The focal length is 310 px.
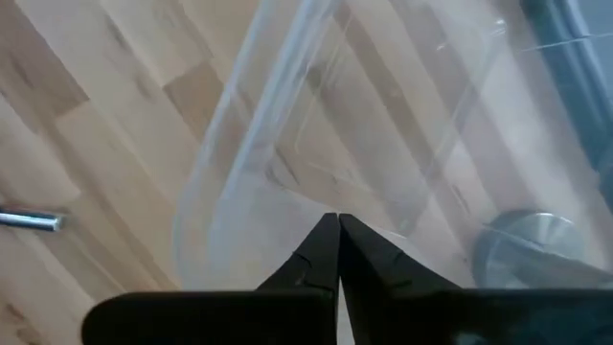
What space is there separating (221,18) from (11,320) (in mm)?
264

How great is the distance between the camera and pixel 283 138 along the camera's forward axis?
0.779 ft

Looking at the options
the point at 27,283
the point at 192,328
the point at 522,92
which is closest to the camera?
the point at 192,328

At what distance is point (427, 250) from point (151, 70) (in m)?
0.260

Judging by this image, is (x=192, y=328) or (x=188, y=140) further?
(x=188, y=140)

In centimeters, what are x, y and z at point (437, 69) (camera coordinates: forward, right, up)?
(24.9, 10.1, 8.4)

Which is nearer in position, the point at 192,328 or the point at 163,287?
the point at 192,328

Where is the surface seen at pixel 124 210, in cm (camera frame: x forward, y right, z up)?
(22.6, -13.7, -2.6)

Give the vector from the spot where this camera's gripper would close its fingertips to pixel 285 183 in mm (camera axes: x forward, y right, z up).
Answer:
(133, -30, 11)

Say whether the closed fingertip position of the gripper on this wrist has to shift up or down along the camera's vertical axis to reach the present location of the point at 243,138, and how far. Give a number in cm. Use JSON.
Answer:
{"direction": "up", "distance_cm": 4.5}

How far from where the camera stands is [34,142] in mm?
211

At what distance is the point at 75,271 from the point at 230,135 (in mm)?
151

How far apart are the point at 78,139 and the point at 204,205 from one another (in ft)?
0.320

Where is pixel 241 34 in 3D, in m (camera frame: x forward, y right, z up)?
(0.223, -0.050, 0.100)

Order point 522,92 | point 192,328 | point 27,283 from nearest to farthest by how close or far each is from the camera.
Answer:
point 192,328 → point 27,283 → point 522,92

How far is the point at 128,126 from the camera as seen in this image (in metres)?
0.219

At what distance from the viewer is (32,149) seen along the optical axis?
21.1 cm

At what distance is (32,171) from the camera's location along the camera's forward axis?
21.3 centimetres

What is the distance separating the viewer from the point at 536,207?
0.918 ft

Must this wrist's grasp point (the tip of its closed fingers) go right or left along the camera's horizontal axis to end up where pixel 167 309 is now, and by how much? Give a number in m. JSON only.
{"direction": "left", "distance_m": 0.027}

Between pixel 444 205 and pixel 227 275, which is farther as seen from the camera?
pixel 444 205

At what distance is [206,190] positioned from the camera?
234 mm

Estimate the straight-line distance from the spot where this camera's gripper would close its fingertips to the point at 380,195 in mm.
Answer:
153

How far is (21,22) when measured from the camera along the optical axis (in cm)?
20.1

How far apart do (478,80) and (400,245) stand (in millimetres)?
152

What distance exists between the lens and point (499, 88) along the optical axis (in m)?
0.259

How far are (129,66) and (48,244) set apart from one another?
140 mm
